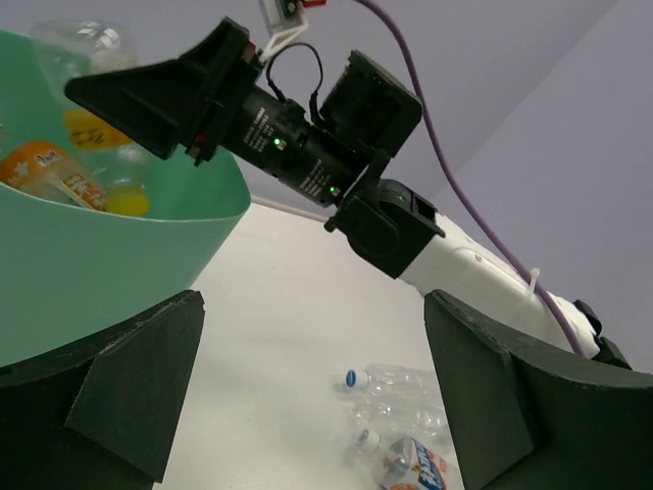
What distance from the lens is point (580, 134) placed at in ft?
2.857

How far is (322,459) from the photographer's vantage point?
514mm

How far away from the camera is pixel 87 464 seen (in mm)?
78

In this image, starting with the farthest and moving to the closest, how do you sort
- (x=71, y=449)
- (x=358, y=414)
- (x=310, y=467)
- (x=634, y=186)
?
(x=634, y=186)
(x=358, y=414)
(x=310, y=467)
(x=71, y=449)

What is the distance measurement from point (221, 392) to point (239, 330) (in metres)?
0.108

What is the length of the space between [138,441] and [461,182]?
108.9cm

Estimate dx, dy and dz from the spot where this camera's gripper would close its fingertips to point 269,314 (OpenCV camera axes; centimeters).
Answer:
(-9.0, 8.7, 49.6)

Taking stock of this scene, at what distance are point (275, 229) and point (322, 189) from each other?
52.9 centimetres

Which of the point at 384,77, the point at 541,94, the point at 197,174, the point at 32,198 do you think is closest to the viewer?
the point at 32,198

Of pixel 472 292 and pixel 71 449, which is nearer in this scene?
pixel 71 449

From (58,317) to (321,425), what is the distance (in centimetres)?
37.1

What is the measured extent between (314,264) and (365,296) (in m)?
0.132

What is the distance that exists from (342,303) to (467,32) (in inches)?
23.67

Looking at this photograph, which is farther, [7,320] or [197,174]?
[197,174]

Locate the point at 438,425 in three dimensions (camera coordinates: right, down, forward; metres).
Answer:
(0.189, 0.303, 0.690)

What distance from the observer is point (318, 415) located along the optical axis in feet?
1.837

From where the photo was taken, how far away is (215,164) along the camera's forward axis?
0.397 meters

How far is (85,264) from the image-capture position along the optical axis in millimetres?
265

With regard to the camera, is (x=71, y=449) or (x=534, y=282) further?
(x=534, y=282)

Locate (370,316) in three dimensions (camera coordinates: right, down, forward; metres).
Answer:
(0.085, 0.135, 0.816)

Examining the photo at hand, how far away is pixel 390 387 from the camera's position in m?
0.688

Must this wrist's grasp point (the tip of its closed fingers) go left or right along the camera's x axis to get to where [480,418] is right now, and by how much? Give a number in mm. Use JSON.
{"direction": "right", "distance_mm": 43}

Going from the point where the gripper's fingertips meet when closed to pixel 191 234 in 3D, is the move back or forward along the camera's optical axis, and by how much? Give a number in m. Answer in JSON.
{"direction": "forward", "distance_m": 0.146}

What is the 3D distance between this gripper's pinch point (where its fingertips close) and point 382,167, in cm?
18.4

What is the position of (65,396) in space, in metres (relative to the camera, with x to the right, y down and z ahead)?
(-0.047, 0.026, 0.071)

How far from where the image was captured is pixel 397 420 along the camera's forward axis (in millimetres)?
644

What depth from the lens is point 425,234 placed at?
31.7cm
